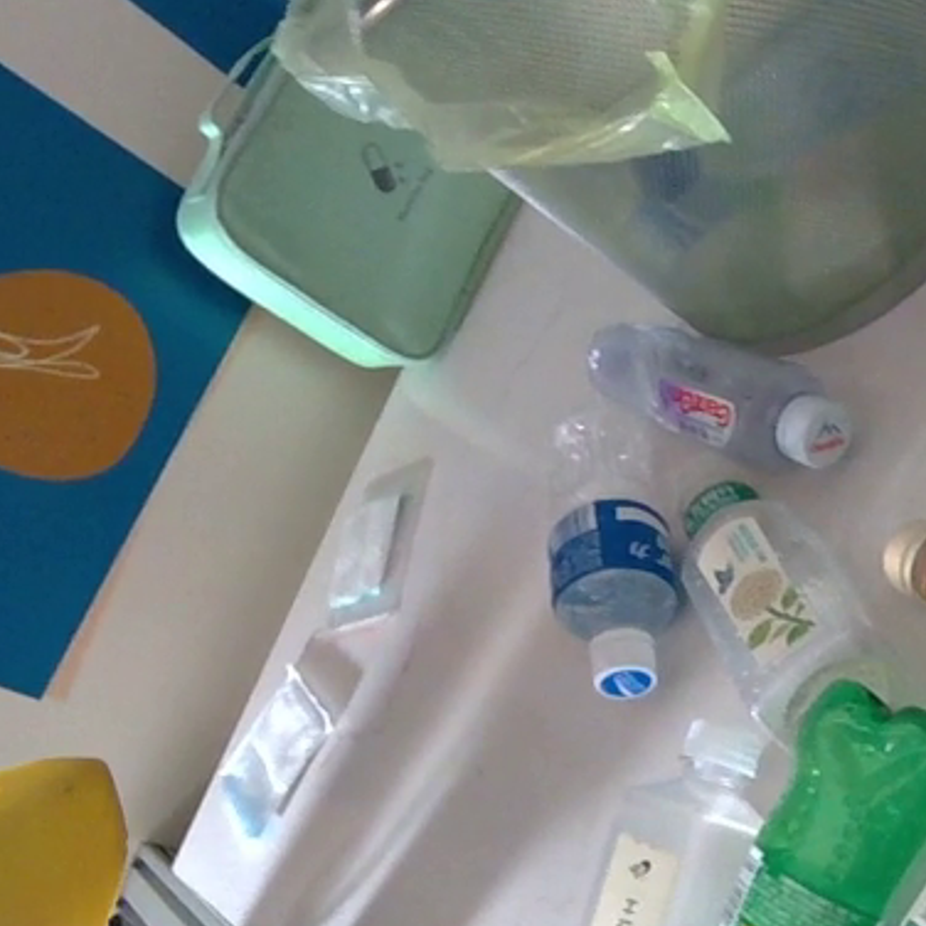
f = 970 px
The blue-capped bottle @ x=611, y=565: left or right of the hand? Answer: Right.
